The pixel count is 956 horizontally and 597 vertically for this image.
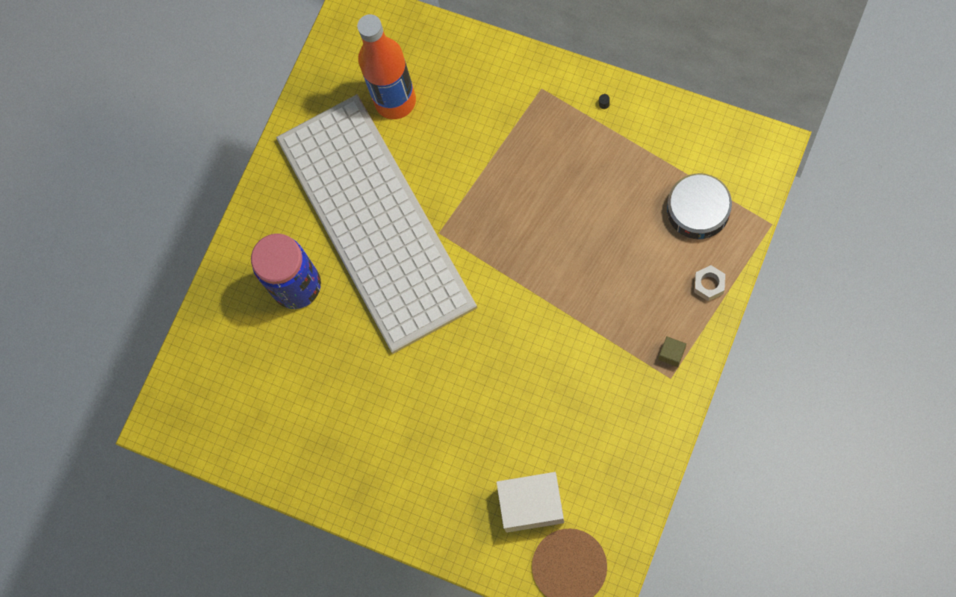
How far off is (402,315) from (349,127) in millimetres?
286

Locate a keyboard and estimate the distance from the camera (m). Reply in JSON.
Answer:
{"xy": [376, 224], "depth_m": 1.926}

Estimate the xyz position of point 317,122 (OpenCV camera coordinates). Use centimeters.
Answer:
(-22.5, -24.8, 197.2)

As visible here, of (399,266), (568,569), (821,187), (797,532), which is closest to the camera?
(568,569)

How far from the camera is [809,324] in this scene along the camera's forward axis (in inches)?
104.83

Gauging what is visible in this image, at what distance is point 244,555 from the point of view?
263.4cm

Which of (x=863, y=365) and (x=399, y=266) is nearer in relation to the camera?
(x=399, y=266)

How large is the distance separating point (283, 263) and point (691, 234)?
54.2 centimetres

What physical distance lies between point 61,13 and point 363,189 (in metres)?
1.350

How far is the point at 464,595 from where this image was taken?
2.580 m

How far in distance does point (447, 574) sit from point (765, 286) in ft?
3.708

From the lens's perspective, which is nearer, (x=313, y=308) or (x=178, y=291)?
(x=313, y=308)

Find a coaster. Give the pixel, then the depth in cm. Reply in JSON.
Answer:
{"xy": [569, 564], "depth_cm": 178.9}

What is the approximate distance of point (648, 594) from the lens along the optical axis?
2.552 metres

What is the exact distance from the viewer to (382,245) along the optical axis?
191.4 centimetres

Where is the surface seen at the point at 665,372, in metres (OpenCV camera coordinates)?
(0.248, 0.097, 1.850)

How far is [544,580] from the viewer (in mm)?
1786

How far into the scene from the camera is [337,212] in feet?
6.341

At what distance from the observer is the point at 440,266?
6.230ft
